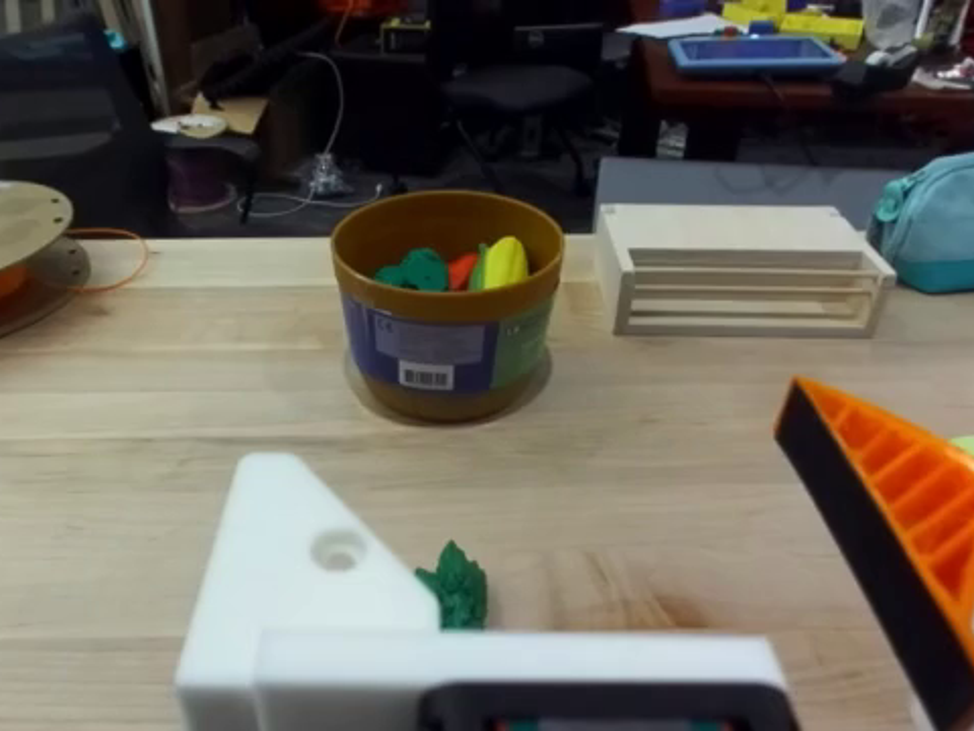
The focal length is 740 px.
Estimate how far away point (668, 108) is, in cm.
145.6
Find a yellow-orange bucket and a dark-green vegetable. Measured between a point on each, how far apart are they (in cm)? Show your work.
Yellow-orange bucket: at (447, 305), depth ~ 38.8 cm
Dark-green vegetable: at (453, 585), depth ~ 32.7 cm
Gap across the image ~ 12.9 cm
Depth gap = 38.8 - 32.7 = 6.1 cm
Distance = sqrt(gap across the image**2 + depth gap**2) = sqrt(12.9**2 + 6.1**2) = 14.3 cm
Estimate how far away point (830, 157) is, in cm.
157.4
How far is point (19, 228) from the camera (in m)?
0.57
